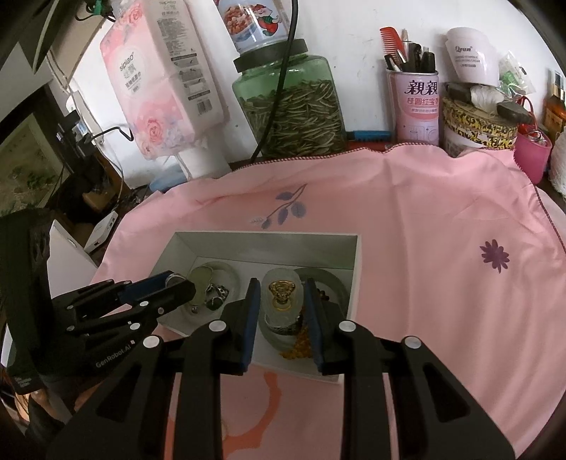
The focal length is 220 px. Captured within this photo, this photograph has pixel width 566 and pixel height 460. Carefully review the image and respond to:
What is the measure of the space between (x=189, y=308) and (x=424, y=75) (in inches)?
13.24

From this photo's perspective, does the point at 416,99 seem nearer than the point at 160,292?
No

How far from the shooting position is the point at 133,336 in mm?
89

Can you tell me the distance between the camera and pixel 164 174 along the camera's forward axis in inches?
17.09

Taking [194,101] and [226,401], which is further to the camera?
[194,101]

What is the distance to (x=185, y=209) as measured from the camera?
0.303m

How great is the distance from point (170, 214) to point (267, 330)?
0.864ft

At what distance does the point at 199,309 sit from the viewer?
183mm

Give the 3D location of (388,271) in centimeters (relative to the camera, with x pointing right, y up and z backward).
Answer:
(8.6, -3.2, -15.7)

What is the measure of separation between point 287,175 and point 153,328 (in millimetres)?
190

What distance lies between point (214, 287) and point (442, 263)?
0.201 m

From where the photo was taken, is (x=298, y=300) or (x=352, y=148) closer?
(x=298, y=300)

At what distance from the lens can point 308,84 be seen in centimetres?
18.2

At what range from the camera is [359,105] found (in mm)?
253

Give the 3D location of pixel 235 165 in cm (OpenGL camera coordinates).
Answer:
(-8.3, 12.1, -38.0)

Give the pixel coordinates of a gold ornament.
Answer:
[281,292]

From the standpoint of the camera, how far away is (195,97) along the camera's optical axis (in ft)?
0.747

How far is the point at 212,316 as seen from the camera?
17.4cm
